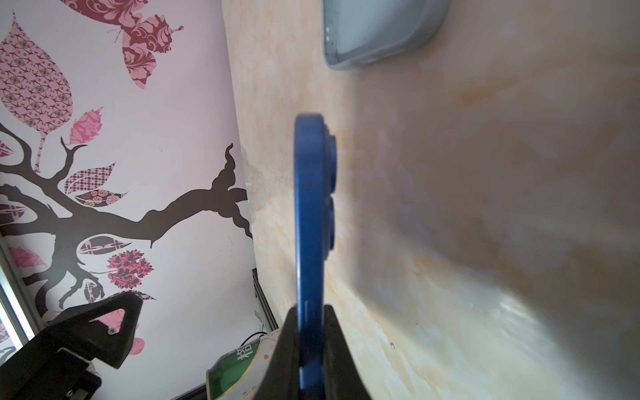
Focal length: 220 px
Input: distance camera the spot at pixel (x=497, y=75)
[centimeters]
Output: 7.1 cm.
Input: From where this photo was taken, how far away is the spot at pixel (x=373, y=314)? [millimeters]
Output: 151 mm.
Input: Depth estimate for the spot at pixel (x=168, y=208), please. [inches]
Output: 20.2 in.
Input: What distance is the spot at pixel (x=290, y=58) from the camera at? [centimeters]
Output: 20.1 cm.
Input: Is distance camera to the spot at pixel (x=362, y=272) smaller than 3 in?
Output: No.
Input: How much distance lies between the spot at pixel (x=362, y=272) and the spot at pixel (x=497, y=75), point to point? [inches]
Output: 4.9 in.
